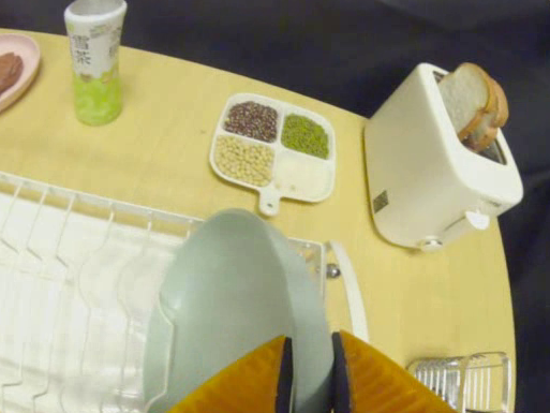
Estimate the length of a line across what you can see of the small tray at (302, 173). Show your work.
Actual size ~ 17.5 cm
Edges: (212, 141), (334, 174)
Size in the image = sqrt((334 - 212)**2 + (174 - 141)**2) = 126 px
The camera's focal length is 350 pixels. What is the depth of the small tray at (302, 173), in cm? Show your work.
Distance from the camera = focal length * actual size / size in the image = 350 * 17.5 / 126 = 48.6 cm
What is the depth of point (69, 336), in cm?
22.8
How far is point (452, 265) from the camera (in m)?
0.50
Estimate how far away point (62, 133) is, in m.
0.34
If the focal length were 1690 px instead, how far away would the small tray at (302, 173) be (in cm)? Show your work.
Distance from the camera = focal length * actual size / size in the image = 1690 * 17.5 / 126 = 234.7 cm
